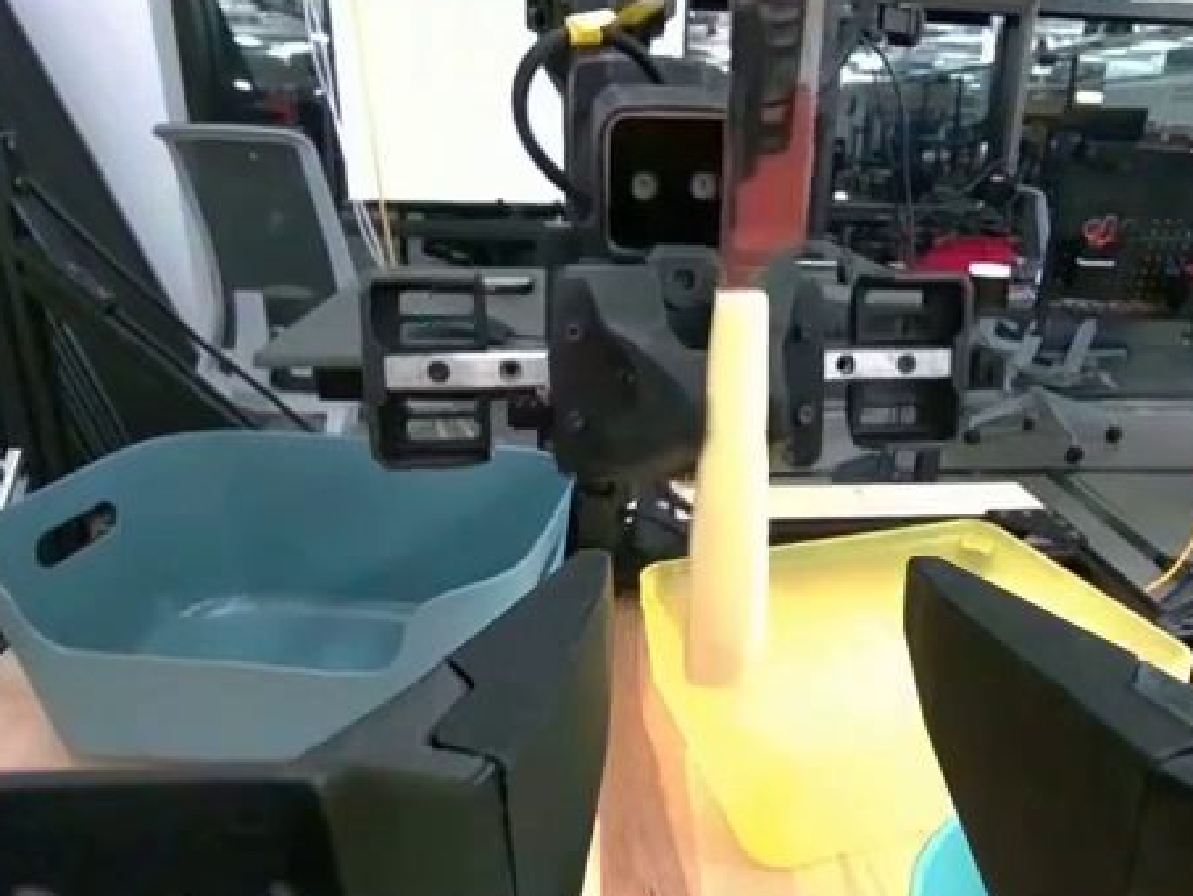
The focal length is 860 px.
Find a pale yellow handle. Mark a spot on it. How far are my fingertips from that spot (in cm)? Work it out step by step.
Where the fingertips would meet: at (784, 584), depth ≈ 10.9 cm
Pale yellow handle: at (728, 517), depth ≈ 17.7 cm
Forward = object depth - fingertip depth = 17.7 - 10.9 = 6.8 cm
Right of the fingertips ≈ -0.5 cm
Down from the fingertips ≈ -0.2 cm
Distance = √(forward² + right² + down²) = √(6.8² + (-0.5)² + (-0.2)²) = 6.8 cm
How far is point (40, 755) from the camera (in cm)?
43.1
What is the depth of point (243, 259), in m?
2.036
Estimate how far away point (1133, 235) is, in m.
2.091
